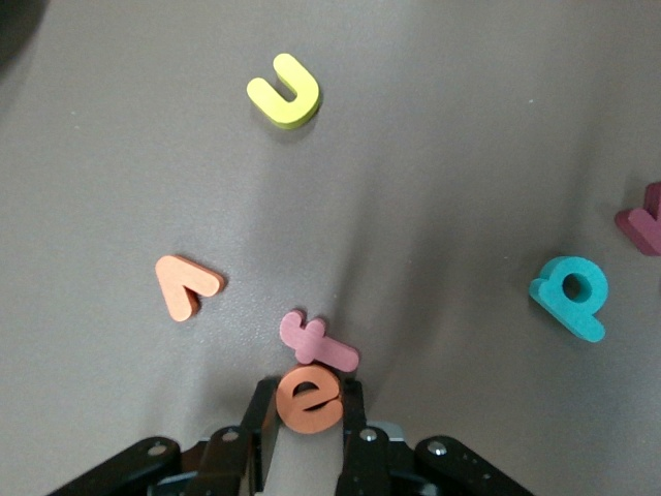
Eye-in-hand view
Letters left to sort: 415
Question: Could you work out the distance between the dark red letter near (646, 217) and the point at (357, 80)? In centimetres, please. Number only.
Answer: 12.6

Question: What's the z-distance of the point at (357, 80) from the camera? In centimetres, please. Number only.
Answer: 16.3

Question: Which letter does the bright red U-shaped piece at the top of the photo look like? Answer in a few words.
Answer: A U, but it's yellow.

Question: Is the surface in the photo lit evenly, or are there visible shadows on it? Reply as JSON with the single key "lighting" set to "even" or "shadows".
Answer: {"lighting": "shadows"}

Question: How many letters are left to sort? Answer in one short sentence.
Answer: There are 415 letters left to sort.

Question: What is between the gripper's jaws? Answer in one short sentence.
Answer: An orange letter e is between the gripper's jaws.

